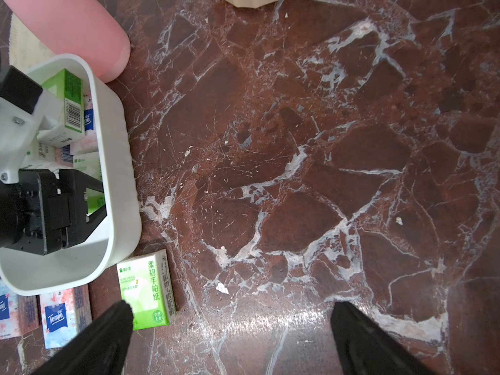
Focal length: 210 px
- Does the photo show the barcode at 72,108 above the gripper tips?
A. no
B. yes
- B. yes
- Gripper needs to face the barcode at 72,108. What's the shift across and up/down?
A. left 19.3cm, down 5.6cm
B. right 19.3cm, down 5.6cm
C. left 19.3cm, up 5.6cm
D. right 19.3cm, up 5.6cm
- C. left 19.3cm, up 5.6cm
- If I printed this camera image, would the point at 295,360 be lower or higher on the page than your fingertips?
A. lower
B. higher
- A. lower
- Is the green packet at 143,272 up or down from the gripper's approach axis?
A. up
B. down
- B. down
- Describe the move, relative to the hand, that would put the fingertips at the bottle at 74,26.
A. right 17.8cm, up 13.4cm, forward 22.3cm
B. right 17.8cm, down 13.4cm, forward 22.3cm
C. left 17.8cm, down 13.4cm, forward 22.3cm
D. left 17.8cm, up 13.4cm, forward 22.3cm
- D. left 17.8cm, up 13.4cm, forward 22.3cm
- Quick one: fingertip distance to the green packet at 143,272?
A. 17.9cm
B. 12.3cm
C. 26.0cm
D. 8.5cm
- A. 17.9cm
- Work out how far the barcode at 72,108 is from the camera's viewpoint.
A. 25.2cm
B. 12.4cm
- A. 25.2cm
